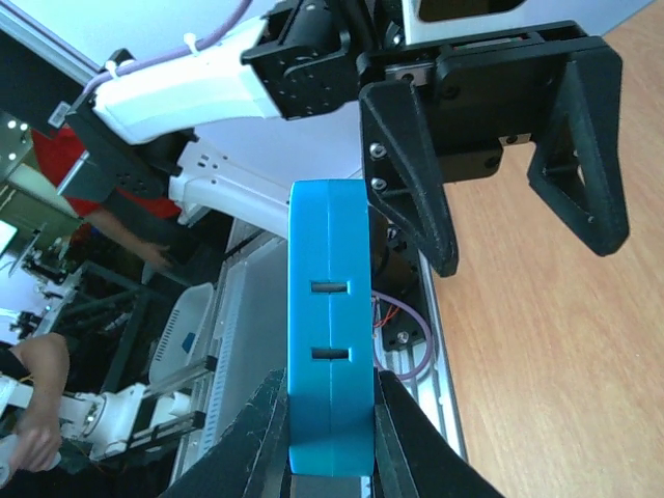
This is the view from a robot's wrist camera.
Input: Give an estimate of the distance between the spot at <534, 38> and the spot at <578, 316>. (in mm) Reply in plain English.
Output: The direct distance between the spot at <534, 38> and the spot at <578, 316> works out to 313 millimetres.
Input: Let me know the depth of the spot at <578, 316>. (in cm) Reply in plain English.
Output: From the lens, the spot at <578, 316> is about 39.3 centimetres away.
